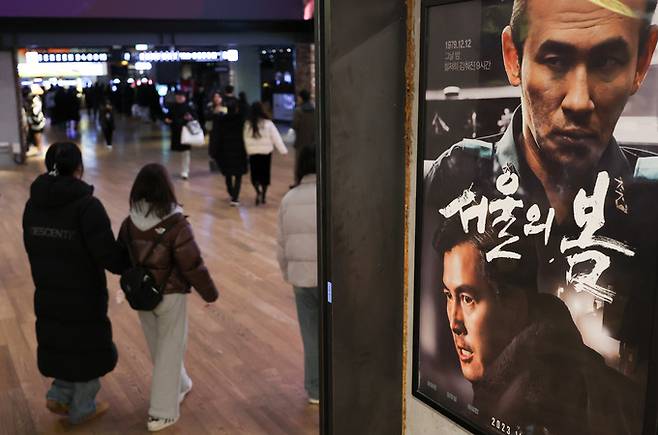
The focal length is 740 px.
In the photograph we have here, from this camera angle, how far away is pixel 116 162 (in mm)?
15328

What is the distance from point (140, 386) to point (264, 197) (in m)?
6.07

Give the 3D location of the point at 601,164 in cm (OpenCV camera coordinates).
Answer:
(64, -12, 174)

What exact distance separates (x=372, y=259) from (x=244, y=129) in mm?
8056

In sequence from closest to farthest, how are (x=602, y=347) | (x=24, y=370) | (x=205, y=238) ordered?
(x=602, y=347) → (x=24, y=370) → (x=205, y=238)

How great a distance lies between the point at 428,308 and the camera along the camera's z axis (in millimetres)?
2365

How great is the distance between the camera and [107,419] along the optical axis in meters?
4.38

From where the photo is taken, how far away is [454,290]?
2.24 m

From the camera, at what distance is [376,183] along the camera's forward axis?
7.69 ft

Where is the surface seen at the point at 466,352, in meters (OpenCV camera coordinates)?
(0.42, 0.41, 2.24)

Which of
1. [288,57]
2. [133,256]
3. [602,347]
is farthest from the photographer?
[288,57]

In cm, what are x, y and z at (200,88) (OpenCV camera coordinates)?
(-401, -403, 2312)

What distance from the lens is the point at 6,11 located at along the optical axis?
12492mm

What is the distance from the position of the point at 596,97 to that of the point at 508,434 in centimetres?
99

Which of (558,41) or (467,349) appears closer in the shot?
(558,41)

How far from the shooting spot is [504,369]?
6.91 feet

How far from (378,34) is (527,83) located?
52cm

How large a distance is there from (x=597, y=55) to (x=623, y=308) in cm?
59

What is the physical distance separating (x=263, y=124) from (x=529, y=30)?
832cm

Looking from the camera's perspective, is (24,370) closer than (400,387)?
No

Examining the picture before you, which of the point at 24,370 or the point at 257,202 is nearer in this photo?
the point at 24,370

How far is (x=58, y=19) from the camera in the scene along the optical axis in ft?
42.7

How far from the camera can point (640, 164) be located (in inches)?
64.4
